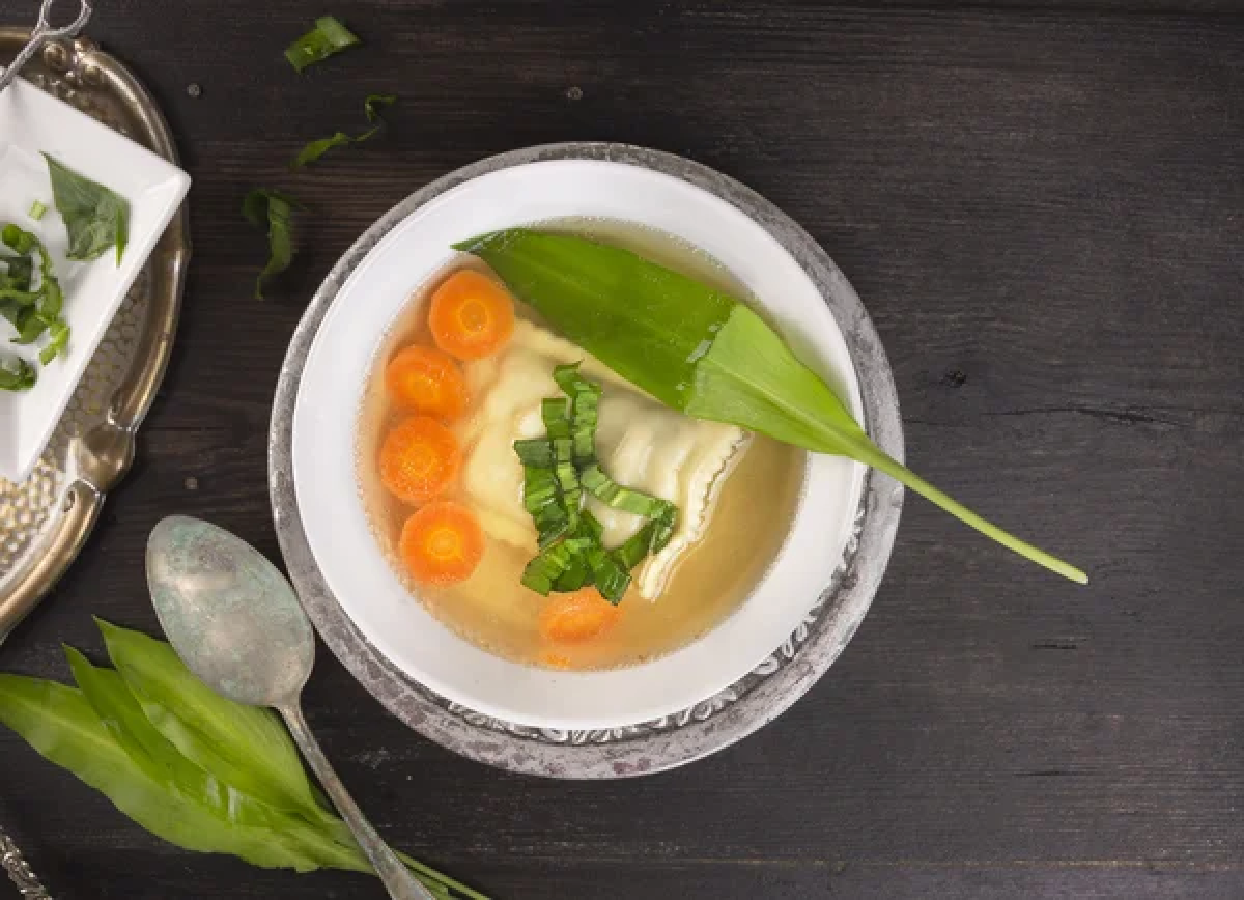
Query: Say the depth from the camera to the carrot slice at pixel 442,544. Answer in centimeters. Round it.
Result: 62 cm.
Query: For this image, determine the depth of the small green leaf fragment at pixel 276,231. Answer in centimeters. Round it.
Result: 63 cm.
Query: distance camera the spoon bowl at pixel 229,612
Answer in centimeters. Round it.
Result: 63 cm.
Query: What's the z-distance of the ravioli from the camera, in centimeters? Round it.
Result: 63 cm.
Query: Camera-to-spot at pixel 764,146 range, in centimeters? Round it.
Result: 64 cm.
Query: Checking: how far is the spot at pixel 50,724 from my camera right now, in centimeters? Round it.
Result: 64 cm.
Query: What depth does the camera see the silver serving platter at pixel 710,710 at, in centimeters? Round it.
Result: 63 cm.
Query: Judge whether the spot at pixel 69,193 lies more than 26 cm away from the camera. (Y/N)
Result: Y.
